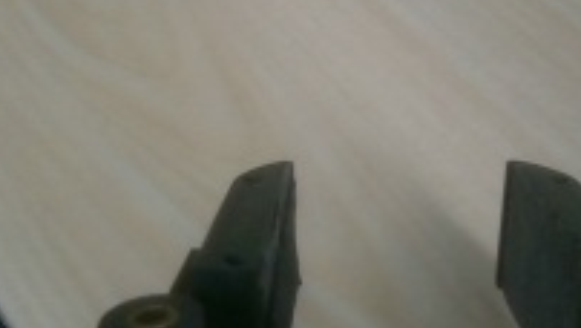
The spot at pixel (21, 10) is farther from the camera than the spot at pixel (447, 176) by 3.7 cm.
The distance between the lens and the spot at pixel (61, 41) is 16.3 cm.
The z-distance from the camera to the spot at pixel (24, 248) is 14.8 cm.
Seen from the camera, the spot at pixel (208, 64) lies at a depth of 15.3 cm.
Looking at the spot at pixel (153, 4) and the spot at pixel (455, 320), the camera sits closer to the spot at pixel (455, 320).
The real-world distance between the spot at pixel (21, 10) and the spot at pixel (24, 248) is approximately 6.4 cm.
